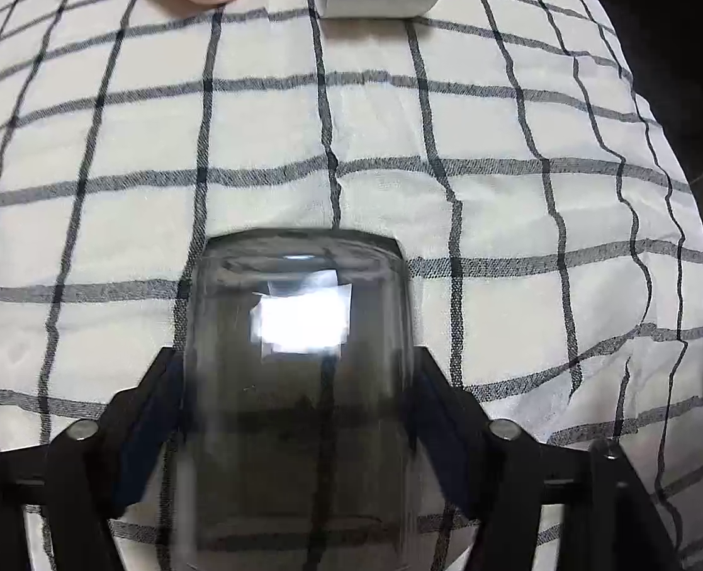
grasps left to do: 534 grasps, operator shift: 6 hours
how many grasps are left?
There are 534 grasps left to do.

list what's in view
checked cloth, see-through dark object, black gripper parts, partial white object

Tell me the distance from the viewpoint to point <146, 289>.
Close to 5.5in.

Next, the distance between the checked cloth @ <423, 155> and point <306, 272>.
Roughly 4.0in in a straight line.

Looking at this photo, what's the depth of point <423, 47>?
Point <423, 47> sits about 7.3in away.

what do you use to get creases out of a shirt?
an iron

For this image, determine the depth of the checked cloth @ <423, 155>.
About 6.7in from the camera.

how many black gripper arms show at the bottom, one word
Two

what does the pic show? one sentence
A glossy see-through dark object sits between black gripper arms over a white cloth with dark grid lines.

